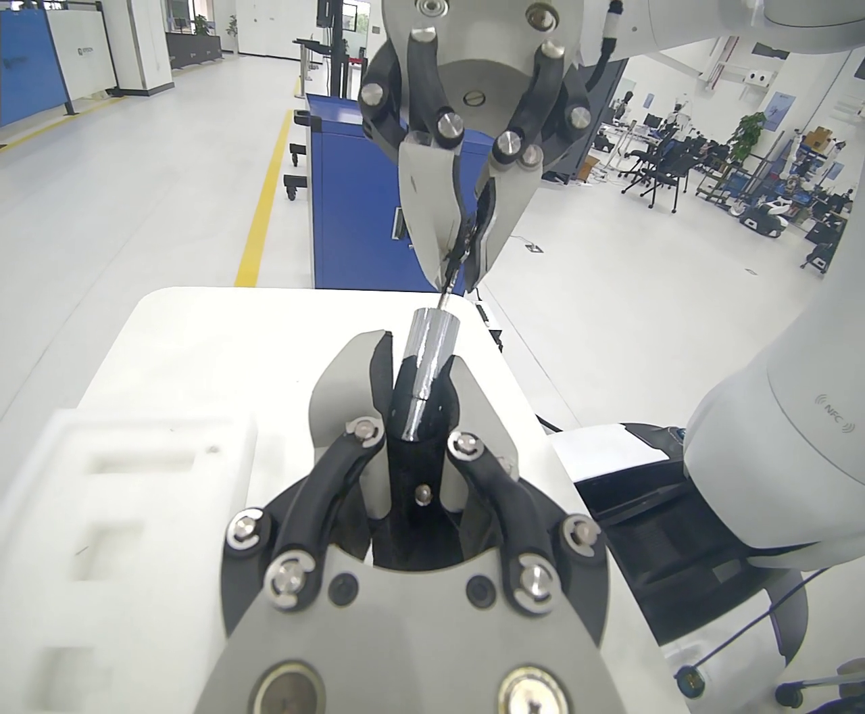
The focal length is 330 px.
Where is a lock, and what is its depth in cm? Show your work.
Location: (421, 385)
Edge pixels: (407, 440), (439, 307)
Span in the image = √((439 - 407)² + (440 - 307)²) = 137 px
True span ≈ 4.9 cm
Distance from the camera = focal length × true span / span in the image = 330 × 4.9 / 137 = 11.8 cm
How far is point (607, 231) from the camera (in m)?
3.31
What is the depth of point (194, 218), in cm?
200.3
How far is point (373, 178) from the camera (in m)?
1.00
